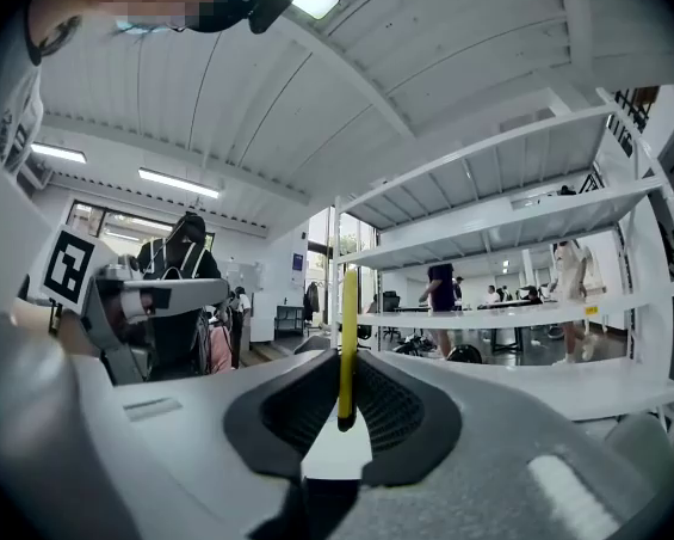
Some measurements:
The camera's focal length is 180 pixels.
From the camera's point of view, which is nearer: the slim yellow stick at (347, 341) or point (277, 289)? Answer in a sentence.
Of the slim yellow stick at (347, 341) and point (277, 289), the camera is closer to the slim yellow stick at (347, 341).
From the camera's point of view, which is nearer: point (246, 146) or point (254, 287)? Answer in a sentence.
Of point (246, 146) and point (254, 287), the camera is closer to point (246, 146).
From the camera's point of view, which is nearer: point (300, 246) or point (264, 139)? Answer in a sentence.
Of point (300, 246) and point (264, 139), the camera is closer to point (264, 139).
From the camera's point of view, which is nearer: point (388, 332) or point (236, 128)? Answer in a sentence.
Of point (388, 332) and point (236, 128), the camera is closer to point (236, 128).
how far point (388, 332) from point (254, 287)
Give it in m. Round it. Answer in a sentence.
The estimated distance from point (254, 287) to point (388, 332) is 3.1 m.
Let me check the distance from the slim yellow stick at (347, 341) to point (277, 289). Give it in m. Round it. Answer in a sentence.
From the slim yellow stick at (347, 341) to point (277, 289) it is 4.4 m.
